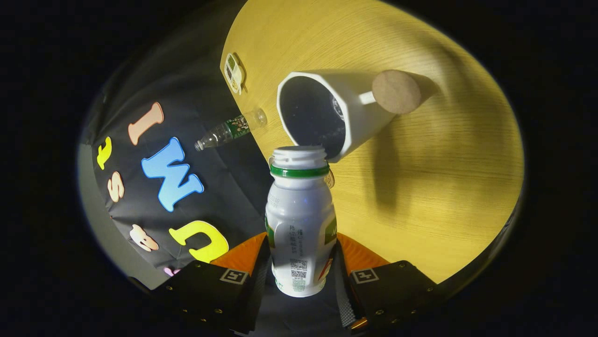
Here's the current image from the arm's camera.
Question: Tell me how far into the scene the round cork coaster at pixel (396,91) sits, measured from the camera.
(1) 2.4 inches (2) 5.0 inches (3) 1.1 inches (4) 0.5 inches
Answer: 1

Question: Find which of the white juice bottle at pixel (300,220) and the round wooden worktop at pixel (420,196) lies farther from the camera.
(1) the white juice bottle (2) the round wooden worktop
Answer: 2

Question: So how far away from us is the point at (215,268) in this picture?
(1) 1.4 inches (2) 2.6 inches (3) 0.7 inches
Answer: 2

Question: What is the depth separation between the point at (231,265) and the point at (268,146), the farther of the two?
(1) 18.5 inches (2) 10.0 inches
Answer: 1

Question: Is the point at (426,154) at less than 13 inches from the camera?
(1) No (2) Yes
Answer: 2

Question: dist the point at (426,154) to the round cork coaster at pixel (396,91)?
(1) 7.9 inches (2) 5.5 inches
Answer: 2

Question: is the point at (379,98) closer than 6.4 inches to the camera
(1) Yes (2) No
Answer: 1

Question: 2 inches: is the point at (278,182) farther than that from the camera?
(1) No (2) Yes
Answer: 2

